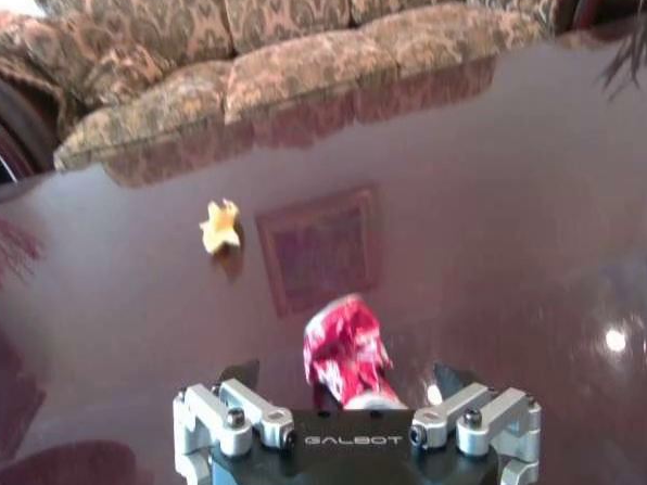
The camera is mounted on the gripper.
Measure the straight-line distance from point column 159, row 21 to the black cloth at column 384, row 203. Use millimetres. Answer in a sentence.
I can't see the black cloth here.

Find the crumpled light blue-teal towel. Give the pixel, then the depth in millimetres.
No crumpled light blue-teal towel in view, so I can't say.

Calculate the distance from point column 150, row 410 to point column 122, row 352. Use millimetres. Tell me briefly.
Approximately 84 millimeters.

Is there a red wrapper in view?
Yes.

